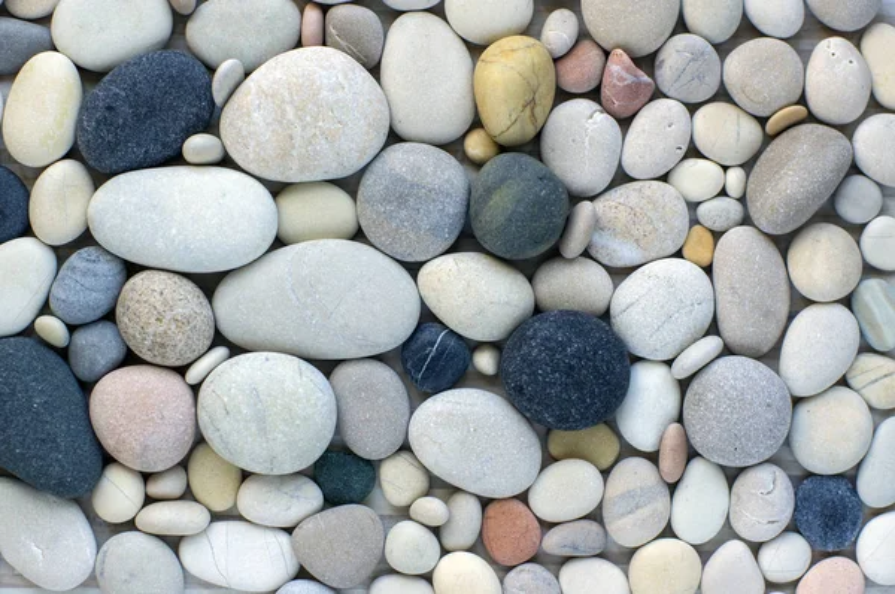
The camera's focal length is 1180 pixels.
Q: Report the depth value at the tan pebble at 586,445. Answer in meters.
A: 0.420m
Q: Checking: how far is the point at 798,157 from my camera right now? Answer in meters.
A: 0.406m
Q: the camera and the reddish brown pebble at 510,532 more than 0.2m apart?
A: yes
